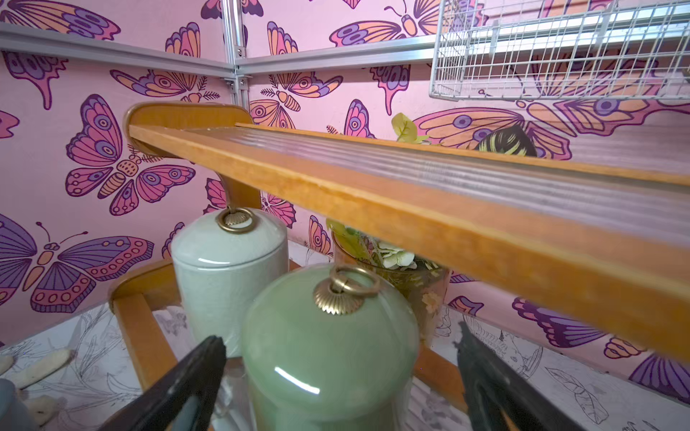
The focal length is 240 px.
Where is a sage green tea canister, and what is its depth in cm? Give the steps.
Position in the image: (331, 334)
Edge pixels: (242, 347), (418, 347)
Apparent size = 418 − 242 = 176 px
True size ≈ 7.1 cm
Distance from the camera = focal length × true size / apparent size = 240 × 7.1 / 176 = 9.7 cm
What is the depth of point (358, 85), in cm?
46.8
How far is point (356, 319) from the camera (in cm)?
9.6
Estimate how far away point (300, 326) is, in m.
0.096
